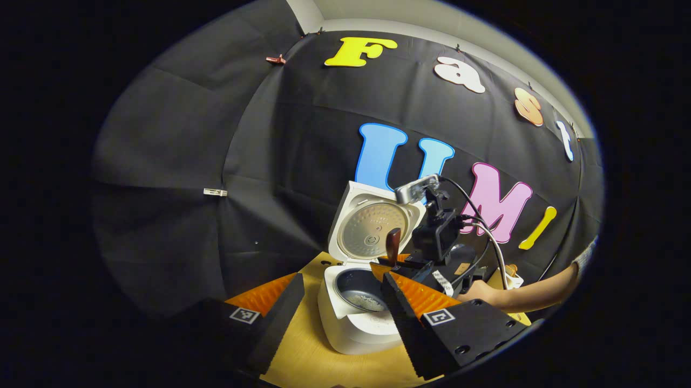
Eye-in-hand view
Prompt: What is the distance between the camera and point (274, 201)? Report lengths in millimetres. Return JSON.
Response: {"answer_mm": 678}

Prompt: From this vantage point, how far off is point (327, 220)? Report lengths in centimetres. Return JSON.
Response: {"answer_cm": 68}

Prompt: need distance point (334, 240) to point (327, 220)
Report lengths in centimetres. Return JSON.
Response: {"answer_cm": 25}

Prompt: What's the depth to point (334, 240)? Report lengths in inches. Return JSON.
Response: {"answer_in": 17}

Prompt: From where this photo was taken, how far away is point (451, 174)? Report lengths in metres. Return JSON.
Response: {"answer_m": 0.52}

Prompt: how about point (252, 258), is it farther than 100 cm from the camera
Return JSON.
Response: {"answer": false}

